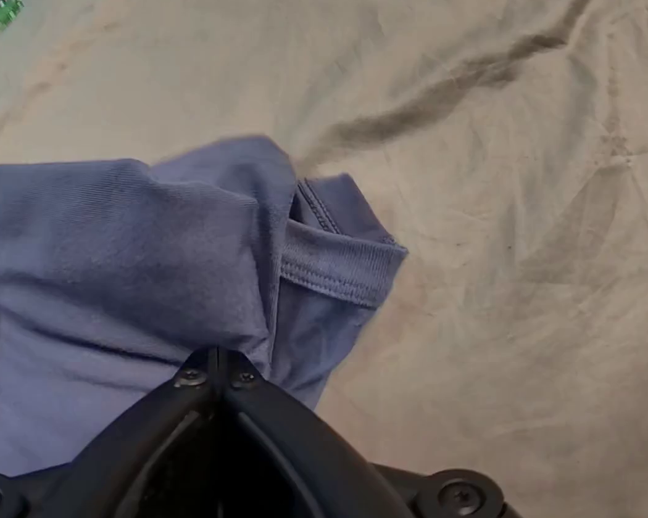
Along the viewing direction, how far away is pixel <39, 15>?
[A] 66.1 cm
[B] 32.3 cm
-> B
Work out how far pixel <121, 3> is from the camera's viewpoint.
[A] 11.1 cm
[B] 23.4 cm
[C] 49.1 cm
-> B
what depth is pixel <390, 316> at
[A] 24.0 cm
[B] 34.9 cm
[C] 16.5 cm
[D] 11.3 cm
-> D
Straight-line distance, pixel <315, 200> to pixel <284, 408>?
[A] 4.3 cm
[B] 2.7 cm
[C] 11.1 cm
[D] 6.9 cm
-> D
